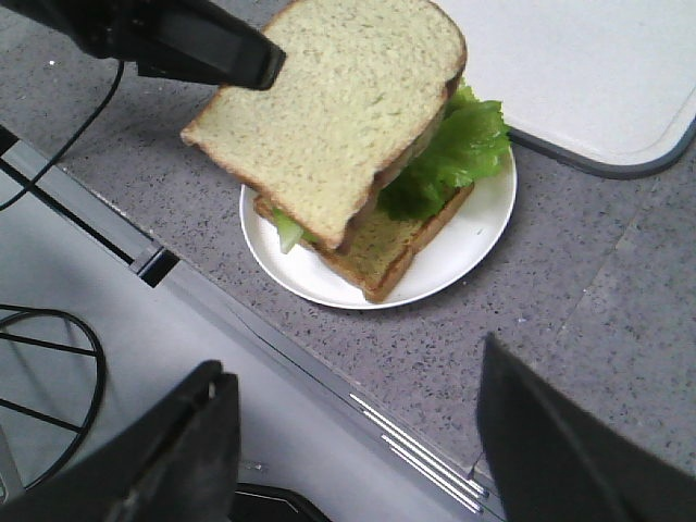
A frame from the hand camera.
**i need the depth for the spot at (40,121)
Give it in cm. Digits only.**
48.1

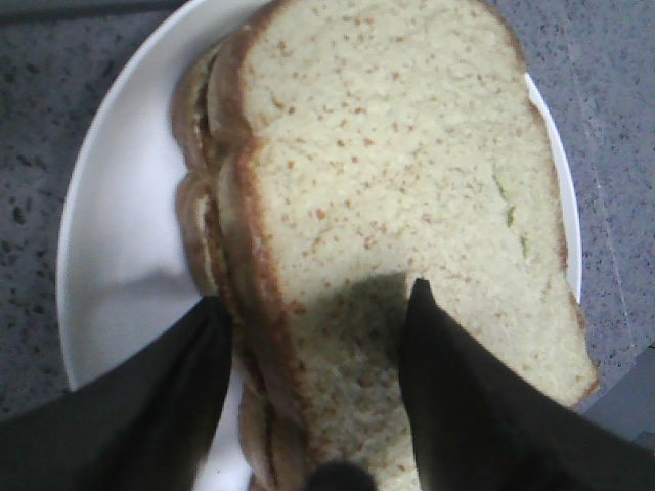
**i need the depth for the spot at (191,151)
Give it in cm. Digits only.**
12.7

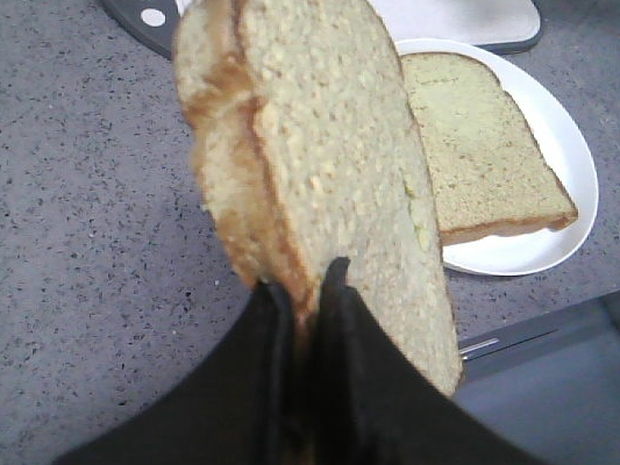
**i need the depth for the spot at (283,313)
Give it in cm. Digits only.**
10.7

